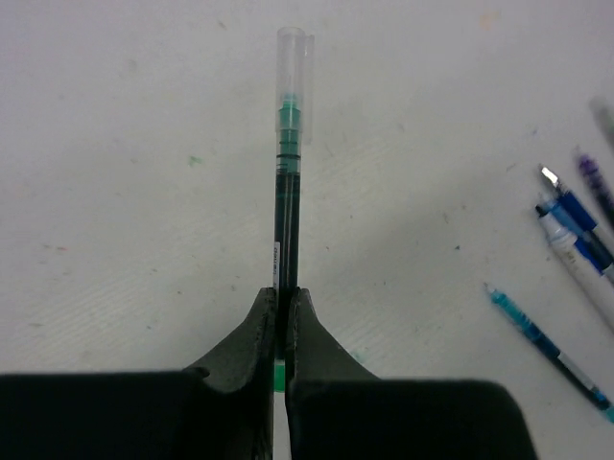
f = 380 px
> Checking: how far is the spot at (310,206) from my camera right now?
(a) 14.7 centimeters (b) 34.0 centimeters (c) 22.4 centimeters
c
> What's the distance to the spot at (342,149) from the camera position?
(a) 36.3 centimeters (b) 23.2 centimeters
b
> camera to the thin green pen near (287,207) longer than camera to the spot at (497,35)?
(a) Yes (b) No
b
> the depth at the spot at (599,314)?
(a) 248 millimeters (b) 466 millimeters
a
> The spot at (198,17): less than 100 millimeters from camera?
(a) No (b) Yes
a
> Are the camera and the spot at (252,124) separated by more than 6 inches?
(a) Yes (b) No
a
